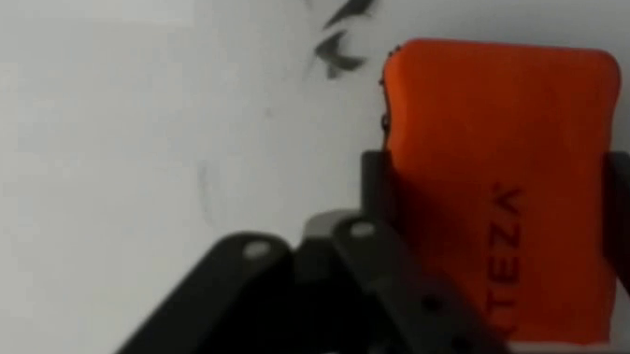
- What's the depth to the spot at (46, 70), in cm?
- 16.7 centimetres
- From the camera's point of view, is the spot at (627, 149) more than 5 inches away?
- yep
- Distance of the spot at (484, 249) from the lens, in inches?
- 6.2 inches
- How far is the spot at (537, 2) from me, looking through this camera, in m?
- 0.178 metres
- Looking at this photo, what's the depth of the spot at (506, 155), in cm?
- 15.6 centimetres
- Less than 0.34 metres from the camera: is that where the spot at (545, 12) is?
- yep
